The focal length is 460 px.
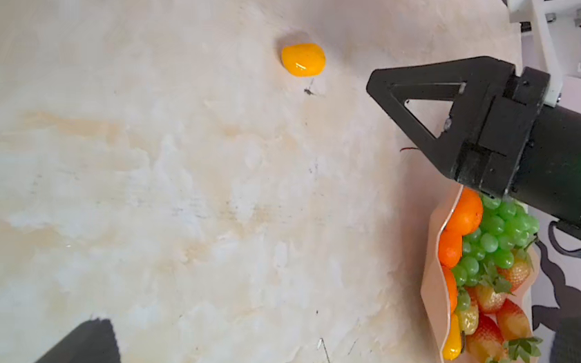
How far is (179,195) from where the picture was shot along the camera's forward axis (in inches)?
11.14

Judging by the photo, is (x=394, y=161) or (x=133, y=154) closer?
(x=133, y=154)

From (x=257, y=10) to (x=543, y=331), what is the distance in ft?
2.477

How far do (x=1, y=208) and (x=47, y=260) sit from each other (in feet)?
0.101

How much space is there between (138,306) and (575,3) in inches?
11.42

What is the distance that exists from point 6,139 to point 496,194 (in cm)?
22.8

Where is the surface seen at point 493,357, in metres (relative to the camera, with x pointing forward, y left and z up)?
(0.491, -0.207, -0.161)

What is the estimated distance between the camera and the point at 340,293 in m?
0.396

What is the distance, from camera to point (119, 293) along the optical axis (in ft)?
0.853

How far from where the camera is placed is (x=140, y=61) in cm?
26.2

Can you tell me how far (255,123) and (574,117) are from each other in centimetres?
19.8

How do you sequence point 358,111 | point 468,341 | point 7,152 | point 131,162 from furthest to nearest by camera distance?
1. point 468,341
2. point 358,111
3. point 131,162
4. point 7,152

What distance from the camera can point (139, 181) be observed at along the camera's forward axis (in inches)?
10.42

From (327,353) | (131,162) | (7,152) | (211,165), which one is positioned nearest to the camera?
(7,152)

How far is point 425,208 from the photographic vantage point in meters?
0.508

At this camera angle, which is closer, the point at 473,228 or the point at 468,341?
the point at 473,228

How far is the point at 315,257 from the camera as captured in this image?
0.373 m

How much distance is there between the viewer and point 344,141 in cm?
40.1

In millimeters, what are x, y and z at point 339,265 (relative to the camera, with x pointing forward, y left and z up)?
(395, -42, -60)

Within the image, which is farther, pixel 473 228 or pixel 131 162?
pixel 473 228

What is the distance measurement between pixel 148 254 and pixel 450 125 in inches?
6.97

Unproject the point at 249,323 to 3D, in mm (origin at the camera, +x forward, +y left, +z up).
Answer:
(325, 24, -82)

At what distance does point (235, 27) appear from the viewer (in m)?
0.311
